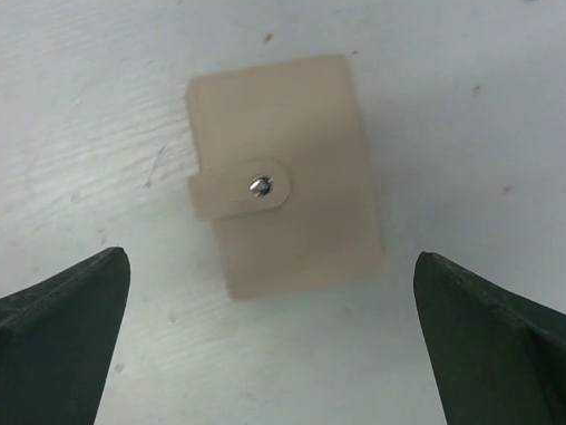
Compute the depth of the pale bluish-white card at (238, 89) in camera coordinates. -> Not visible
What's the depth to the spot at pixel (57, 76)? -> 22.7 cm
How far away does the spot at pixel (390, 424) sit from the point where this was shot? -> 26.1 cm
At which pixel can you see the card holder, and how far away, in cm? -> (284, 174), 24.0 cm
